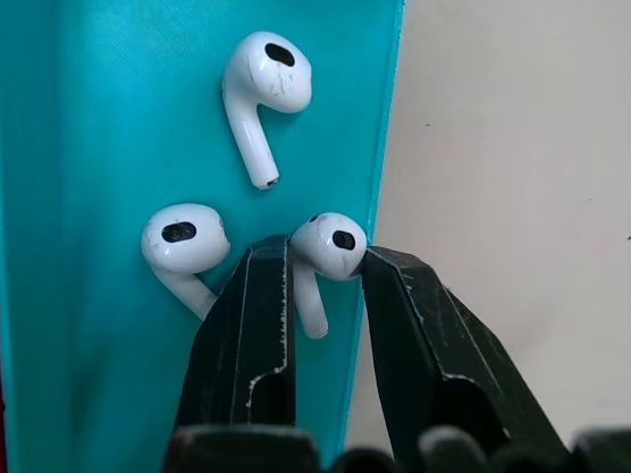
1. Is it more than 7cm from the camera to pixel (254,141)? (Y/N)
Y
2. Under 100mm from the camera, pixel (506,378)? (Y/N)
Y
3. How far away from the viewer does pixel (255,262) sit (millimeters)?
About 81mm from the camera.
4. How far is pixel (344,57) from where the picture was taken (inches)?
It's about 4.1in away.
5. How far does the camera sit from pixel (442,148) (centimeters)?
Estimated at 11.8cm.
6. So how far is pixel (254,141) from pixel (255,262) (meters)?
Just about 0.030m.
